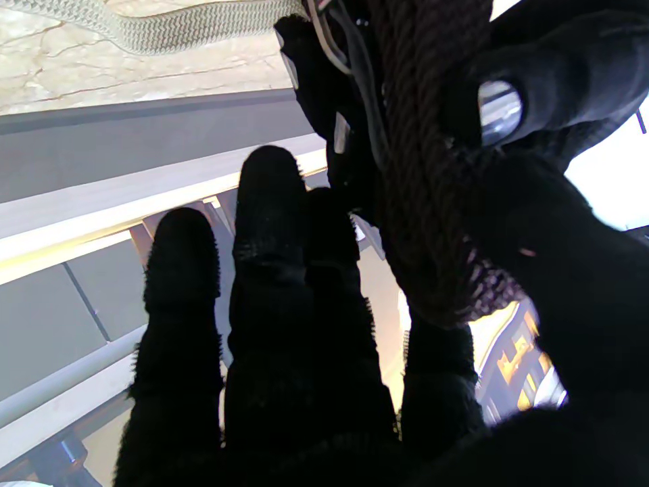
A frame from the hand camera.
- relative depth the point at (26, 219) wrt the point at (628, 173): -131.6 inches.
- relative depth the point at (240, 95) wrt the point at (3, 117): 8.0 inches.
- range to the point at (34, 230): 13.5 inches.
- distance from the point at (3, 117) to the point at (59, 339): 8.7 inches.
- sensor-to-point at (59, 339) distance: 12.9 inches.
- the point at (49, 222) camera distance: 13.8 inches.
